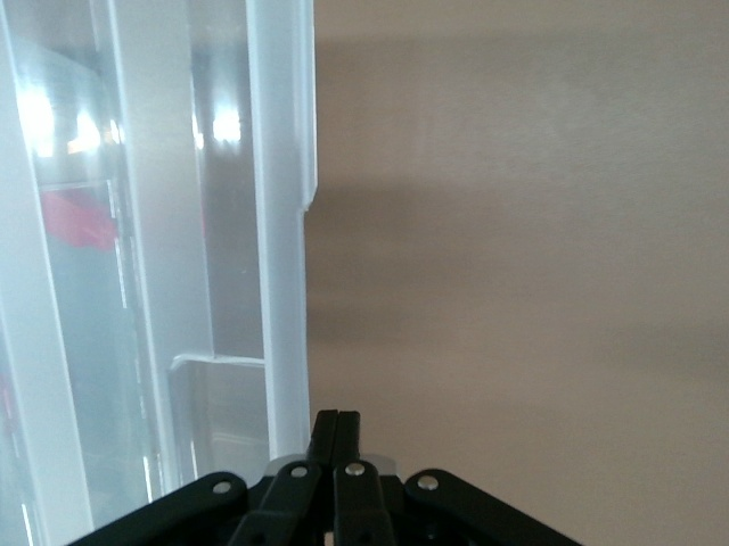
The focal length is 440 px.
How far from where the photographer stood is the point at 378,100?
289mm

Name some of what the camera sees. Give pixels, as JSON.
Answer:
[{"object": "ribbed clear lid", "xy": [279, 229]}]

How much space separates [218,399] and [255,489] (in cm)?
15.2

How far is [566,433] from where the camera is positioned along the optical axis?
0.319m

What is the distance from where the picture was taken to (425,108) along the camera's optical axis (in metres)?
0.286

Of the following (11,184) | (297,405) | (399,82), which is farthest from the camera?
(399,82)

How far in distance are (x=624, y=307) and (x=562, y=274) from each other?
47 millimetres

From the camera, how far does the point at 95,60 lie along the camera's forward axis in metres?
0.230

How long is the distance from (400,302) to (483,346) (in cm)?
6.7

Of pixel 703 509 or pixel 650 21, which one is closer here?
pixel 650 21

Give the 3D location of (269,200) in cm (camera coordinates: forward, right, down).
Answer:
(16.2, -3.6, -2.7)

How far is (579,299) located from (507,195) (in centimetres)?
8.6

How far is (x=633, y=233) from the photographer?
28.1 centimetres

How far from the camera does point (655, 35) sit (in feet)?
0.835

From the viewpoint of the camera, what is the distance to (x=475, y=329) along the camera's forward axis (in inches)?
12.33

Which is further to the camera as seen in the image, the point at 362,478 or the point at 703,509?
the point at 703,509

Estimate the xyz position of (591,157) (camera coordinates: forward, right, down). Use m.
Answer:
(0.275, 0.141, -0.074)

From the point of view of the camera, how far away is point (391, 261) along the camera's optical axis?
0.313 metres
